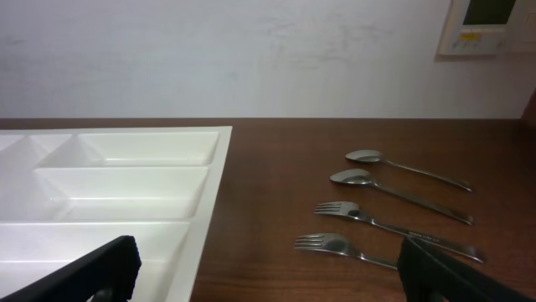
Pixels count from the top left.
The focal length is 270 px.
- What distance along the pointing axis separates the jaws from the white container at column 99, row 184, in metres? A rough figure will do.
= 0.25
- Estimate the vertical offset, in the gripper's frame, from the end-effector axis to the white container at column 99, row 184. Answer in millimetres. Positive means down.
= 131
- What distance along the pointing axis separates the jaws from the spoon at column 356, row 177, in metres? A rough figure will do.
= 0.28
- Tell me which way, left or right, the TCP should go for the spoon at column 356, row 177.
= right
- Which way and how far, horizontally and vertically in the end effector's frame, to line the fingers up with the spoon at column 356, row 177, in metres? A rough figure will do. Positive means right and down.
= (0.13, 0.13)
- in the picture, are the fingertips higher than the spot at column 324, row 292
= yes
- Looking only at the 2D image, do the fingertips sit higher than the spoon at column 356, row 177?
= no
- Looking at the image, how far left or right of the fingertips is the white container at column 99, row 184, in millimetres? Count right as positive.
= -236
